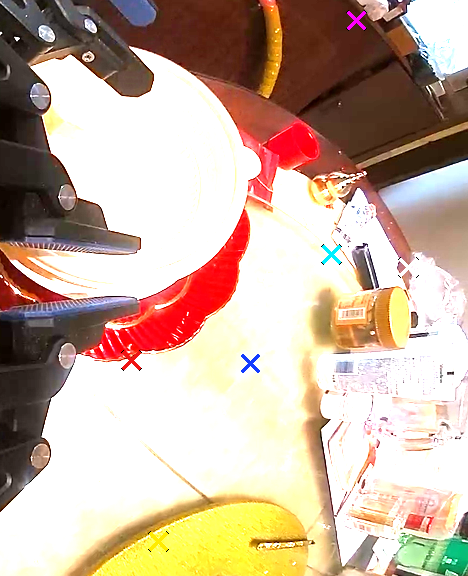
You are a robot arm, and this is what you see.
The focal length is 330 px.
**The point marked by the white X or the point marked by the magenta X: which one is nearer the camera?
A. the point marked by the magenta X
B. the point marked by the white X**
B.

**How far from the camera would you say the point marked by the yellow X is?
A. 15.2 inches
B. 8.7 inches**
B.

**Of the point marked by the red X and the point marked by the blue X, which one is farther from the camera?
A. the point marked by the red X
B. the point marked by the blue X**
B.

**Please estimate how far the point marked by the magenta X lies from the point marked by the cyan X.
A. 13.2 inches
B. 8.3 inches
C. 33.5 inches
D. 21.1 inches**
C.

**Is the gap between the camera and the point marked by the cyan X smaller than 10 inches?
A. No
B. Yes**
A.

